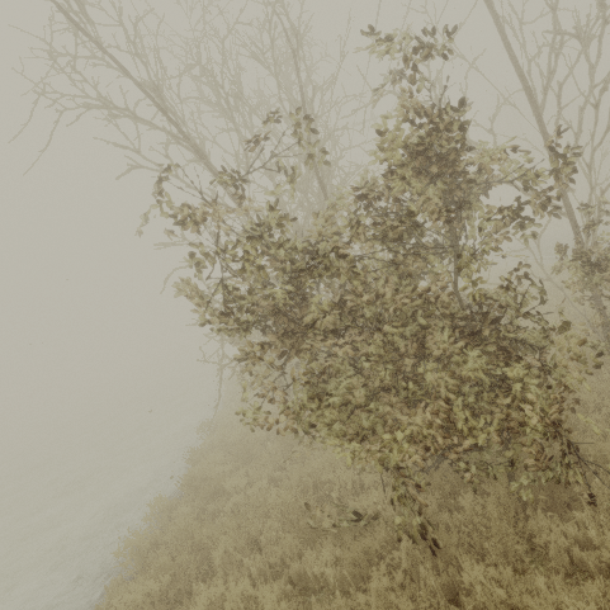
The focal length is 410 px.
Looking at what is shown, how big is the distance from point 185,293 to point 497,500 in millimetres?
4607

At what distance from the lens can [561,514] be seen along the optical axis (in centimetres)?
510

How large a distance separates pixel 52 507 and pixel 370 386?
49.3ft

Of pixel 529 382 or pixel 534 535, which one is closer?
pixel 529 382

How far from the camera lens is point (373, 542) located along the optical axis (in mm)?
5284

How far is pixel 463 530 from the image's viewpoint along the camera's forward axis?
5.15 meters

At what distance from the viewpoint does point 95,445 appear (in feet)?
71.4

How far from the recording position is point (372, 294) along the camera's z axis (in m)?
4.92

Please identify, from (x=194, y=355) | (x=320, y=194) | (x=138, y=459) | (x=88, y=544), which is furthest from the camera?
(x=194, y=355)

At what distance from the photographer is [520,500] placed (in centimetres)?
531

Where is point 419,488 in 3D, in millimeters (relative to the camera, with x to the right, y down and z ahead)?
(1266, 1997, 4516)

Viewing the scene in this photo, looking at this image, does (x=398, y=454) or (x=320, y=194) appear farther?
(x=320, y=194)

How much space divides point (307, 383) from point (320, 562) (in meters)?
3.07

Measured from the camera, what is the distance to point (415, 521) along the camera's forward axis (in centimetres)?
490

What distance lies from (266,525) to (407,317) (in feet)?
14.6

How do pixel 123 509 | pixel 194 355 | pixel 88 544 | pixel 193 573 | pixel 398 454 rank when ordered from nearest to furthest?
pixel 398 454
pixel 193 573
pixel 88 544
pixel 123 509
pixel 194 355

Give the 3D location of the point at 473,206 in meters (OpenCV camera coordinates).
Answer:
(2.08, -1.22, 4.76)

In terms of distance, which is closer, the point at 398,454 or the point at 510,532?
the point at 398,454

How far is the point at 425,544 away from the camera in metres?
5.07

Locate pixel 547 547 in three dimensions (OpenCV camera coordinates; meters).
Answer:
(2.67, 2.64, 4.47)

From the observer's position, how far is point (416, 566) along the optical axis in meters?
5.00

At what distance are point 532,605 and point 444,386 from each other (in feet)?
6.60
